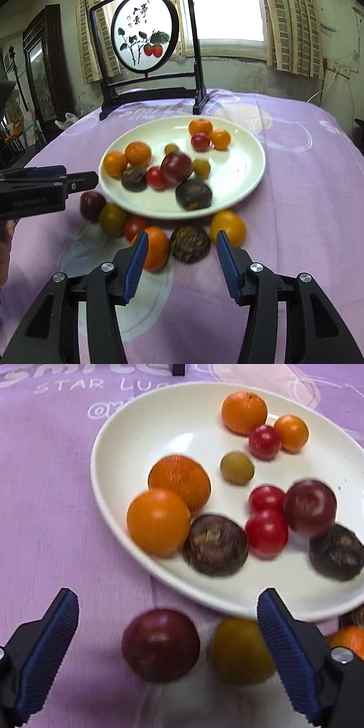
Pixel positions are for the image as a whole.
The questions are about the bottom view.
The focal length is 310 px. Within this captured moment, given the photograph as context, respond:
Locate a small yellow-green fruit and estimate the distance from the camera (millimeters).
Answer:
(236, 469), 237 millimeters

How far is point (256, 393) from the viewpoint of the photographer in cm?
29.8

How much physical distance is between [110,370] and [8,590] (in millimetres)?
305

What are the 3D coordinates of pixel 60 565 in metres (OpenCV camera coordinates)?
(-0.081, 0.014, 0.197)

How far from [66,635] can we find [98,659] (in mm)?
75

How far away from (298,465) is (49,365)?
35.6 centimetres

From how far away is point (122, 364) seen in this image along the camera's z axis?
14.03 inches

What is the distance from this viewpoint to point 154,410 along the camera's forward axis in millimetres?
267

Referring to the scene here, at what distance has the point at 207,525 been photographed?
19.1 centimetres

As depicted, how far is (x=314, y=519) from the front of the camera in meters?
0.18

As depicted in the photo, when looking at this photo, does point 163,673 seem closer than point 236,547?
Yes

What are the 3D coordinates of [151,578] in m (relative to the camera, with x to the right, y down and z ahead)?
(-0.019, 0.021, 0.199)

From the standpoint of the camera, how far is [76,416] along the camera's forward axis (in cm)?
28.7

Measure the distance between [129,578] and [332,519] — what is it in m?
0.14

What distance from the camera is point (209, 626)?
18.5 centimetres

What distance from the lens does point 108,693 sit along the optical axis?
0.516 ft

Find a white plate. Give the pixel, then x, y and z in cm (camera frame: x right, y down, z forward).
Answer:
[121,447], at (-4.9, -8.0, 23.9)

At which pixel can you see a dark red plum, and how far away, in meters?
(309, 507), 0.182 meters

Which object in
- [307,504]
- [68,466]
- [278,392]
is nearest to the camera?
[307,504]

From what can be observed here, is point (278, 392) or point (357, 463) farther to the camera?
point (278, 392)
